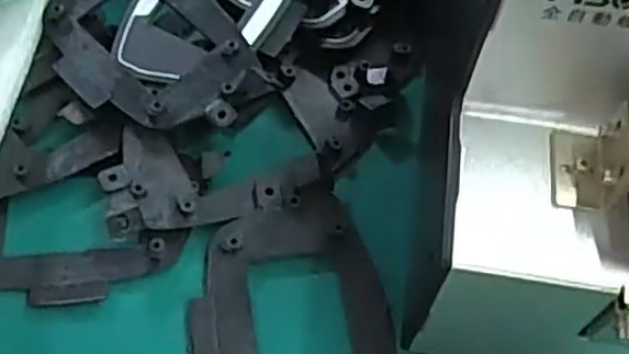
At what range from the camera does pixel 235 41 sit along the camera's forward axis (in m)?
0.306

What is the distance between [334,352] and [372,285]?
0.098 ft

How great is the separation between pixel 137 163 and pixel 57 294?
6.0cm

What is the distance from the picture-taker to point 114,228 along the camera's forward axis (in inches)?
10.56

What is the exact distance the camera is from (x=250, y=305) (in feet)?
0.891

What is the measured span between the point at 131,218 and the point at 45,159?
5.3cm

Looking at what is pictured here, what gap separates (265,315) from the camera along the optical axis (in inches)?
10.64

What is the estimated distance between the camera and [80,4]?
319mm

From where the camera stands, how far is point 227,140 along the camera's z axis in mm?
311

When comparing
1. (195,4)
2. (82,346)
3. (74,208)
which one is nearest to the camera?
(82,346)

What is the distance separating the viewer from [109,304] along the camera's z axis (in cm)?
27.0

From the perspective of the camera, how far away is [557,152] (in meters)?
0.217

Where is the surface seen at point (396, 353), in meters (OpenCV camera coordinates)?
(0.030, 0.064, 0.267)

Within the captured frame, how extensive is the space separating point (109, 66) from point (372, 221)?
127 millimetres

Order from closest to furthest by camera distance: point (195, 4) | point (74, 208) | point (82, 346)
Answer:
point (82, 346) → point (74, 208) → point (195, 4)

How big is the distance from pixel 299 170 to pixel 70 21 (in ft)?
0.394

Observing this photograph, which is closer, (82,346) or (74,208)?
(82,346)

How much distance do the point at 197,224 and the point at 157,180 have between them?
2.5 centimetres

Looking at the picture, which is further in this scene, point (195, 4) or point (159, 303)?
point (195, 4)

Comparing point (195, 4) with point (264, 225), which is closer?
point (264, 225)

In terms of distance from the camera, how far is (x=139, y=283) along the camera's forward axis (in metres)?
0.274

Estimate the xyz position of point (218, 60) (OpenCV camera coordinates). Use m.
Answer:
(-0.040, -0.049, 0.307)

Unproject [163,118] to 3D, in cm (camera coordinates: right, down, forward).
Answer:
(-6.1, -2.3, 29.4)
